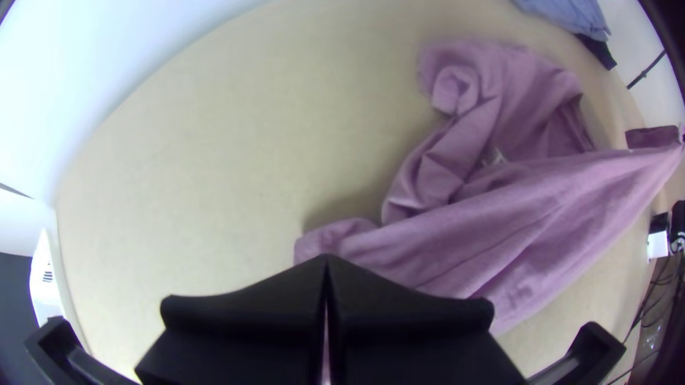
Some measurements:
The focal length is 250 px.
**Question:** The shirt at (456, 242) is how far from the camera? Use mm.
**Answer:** The camera is 138 millimetres from the shirt at (456, 242).

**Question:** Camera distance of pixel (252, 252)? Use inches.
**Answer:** Somewhere near 7.4 inches.

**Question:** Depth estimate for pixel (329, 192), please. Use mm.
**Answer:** 192 millimetres, roughly.

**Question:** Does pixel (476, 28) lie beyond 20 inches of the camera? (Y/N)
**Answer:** N.

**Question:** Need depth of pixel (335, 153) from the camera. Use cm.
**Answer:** The depth is 19.7 centimetres.

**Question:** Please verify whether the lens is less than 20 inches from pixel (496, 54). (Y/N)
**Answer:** Y.

